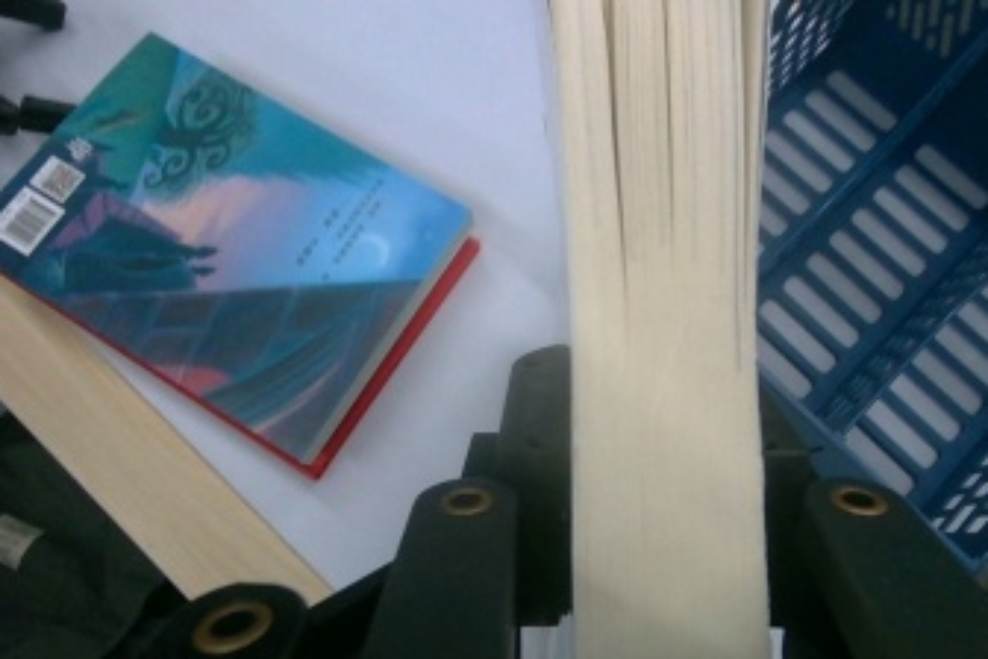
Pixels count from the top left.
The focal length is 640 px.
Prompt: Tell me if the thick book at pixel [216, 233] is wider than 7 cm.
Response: yes

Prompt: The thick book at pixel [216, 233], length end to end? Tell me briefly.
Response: Looks like 24.4 cm.

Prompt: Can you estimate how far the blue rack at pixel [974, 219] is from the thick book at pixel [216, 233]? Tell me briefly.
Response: Approximately 48.0 cm.

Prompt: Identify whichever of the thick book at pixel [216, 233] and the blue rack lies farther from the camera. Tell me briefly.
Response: the blue rack

